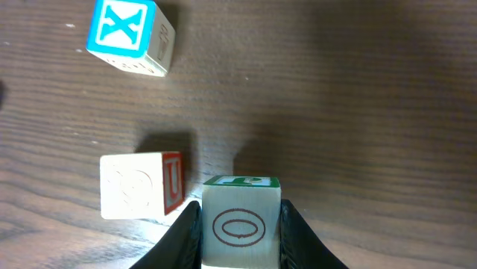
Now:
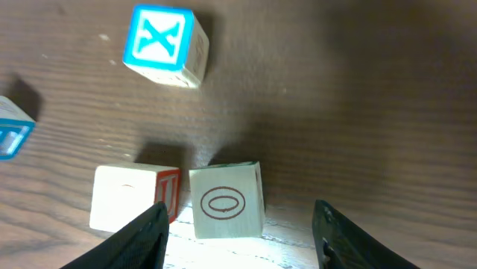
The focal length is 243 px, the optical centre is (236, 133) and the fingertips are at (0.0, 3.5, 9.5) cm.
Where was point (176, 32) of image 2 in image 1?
[138, 20]
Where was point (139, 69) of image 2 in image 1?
[103, 56]
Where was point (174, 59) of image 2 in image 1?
[137, 46]
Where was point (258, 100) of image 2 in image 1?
[222, 88]
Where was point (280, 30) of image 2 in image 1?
[244, 22]
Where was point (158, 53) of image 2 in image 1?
[121, 40]
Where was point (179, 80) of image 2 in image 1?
[143, 67]
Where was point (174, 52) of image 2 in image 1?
[136, 40]
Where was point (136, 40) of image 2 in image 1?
[98, 27]
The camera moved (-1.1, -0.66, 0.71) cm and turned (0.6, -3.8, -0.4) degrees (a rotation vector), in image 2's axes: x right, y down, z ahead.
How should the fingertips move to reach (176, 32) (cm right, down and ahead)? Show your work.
Same point in image 1: (138, 20)
Lens distortion: small
Without the rotation = (138, 20) rotated by (-0.6, 3.8, 0.4) degrees = (157, 25)
Parallax in x = 157 - 176 = -19 px
Pixels from centre = 157 - 236 = -79 px
Depth = (focal length * move right - pixels from centre * move ahead) / parallax = (243 * (-1.1) - (-79) * 0.71) / (-19) = (-267.3 - (-56.09)) / (-19) = -211.21 / (-19) = 11.1 cm
Right of the camera = (x - centre x) * depth / focal length = (176 - 236) * 11.1 / 243 = -2.7 cm
Down from the camera = (y - centre y) * depth / focal length = (32 - 133) * 11.1 / 243 = -4.6 cm
From the fingertips = (right, down, depth) - fingertips = (-2.7, -4.6, 11.1) - (0.0, 3.5, 9.5) = (-2.7, -8.1, 1.6) cm
Would closing now pinch that exact spot? no
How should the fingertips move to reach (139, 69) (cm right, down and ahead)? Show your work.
Same point in image 1: (103, 56)
Lens distortion: small
Without the rotation = (103, 56) rotated by (-0.6, 3.8, 0.4) degrees = (124, 60)
Parallax in x = 124 - 139 = -15 px
Pixels from centre = 124 - 236 = -112 px
Depth = (focal length * move right - pixels from centre * move ahead) / parallax = (243 * (-1.1) - (-112) * 0.71) / (-15) = (-267.3 - (-79.52)) / (-15) = -187.78 / (-15) = 12.5 cm
Right of the camera = (x - centre x) * depth / focal length = (139 - 236) * 12.5 / 243 = -5.0 cm
Down from the camera = (y - centre y) * depth / focal length = (69 - 133) * 12.5 / 243 = -3.3 cm
From the fingertips = (right, down, depth) - fingertips = (-5.0, -3.3, 12.5) - (0.0, 3.5, 9.5) = (-5.0, -6.8, 3.0) cm
Would closing now pinch that exact spot? no
